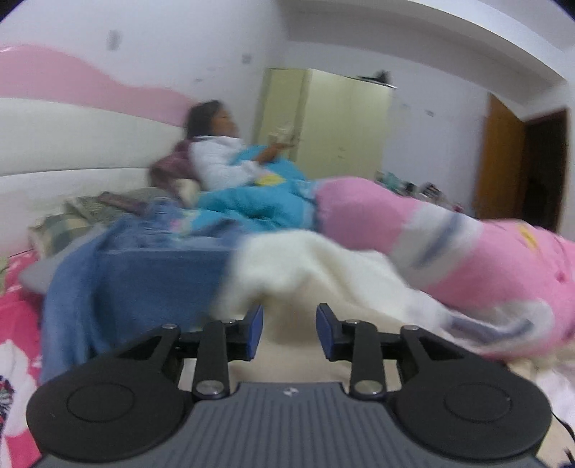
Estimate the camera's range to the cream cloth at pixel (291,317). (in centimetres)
Its depth is about 23.4 centimetres.
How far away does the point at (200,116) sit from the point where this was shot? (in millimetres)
The depth is 1108 millimetres.
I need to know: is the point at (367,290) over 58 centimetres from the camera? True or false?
false
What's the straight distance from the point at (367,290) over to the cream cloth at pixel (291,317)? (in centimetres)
approx 9.5 centimetres
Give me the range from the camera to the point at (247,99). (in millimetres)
Maybe 1892 millimetres.
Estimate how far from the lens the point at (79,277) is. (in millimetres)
I'd say 255 millimetres.
